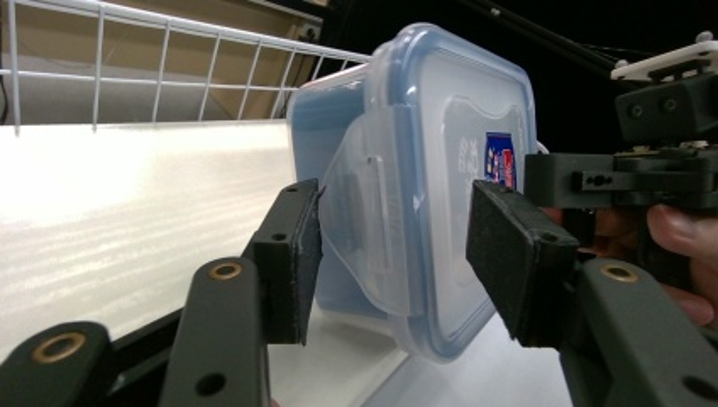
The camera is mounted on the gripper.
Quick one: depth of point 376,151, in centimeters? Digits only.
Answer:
10.8
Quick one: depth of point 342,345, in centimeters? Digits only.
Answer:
35.7
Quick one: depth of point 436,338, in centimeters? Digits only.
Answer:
12.8
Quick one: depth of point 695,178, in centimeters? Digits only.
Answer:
15.0
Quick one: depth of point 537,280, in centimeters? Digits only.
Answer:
7.1
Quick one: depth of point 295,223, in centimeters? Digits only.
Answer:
8.5
